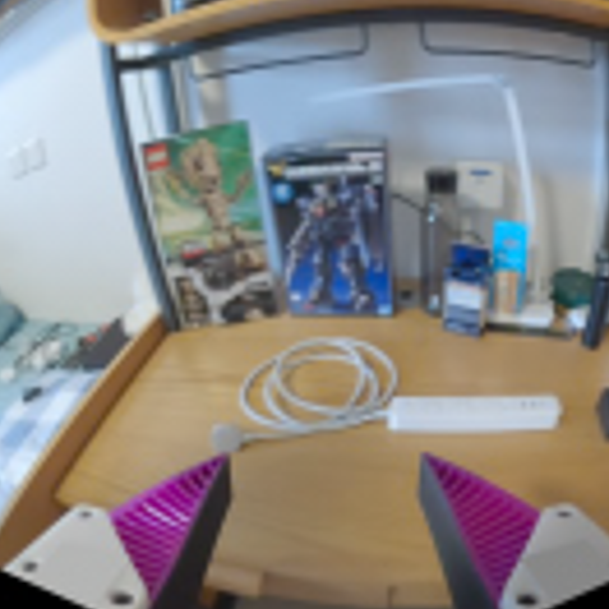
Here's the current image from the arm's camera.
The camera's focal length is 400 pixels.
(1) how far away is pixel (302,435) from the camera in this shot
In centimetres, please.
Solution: Estimated at 50.2 centimetres.
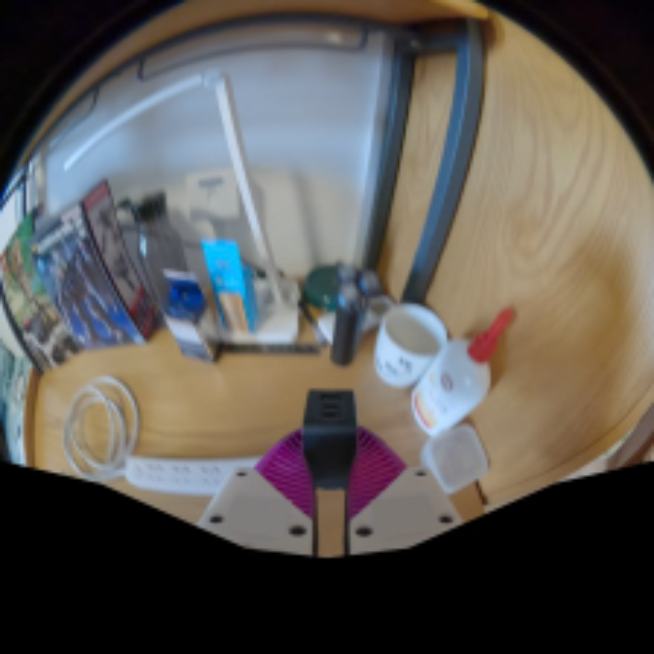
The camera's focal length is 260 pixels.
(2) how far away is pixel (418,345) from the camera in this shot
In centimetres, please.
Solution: Estimated at 33.2 centimetres.
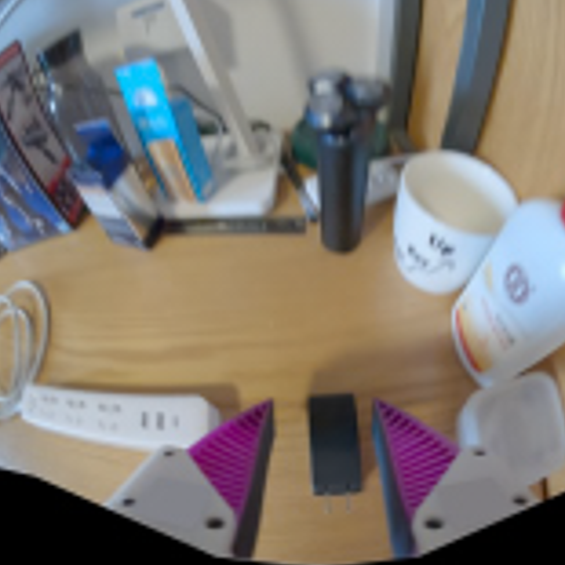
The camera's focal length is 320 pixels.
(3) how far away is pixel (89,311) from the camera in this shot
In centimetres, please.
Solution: Estimated at 29.7 centimetres.
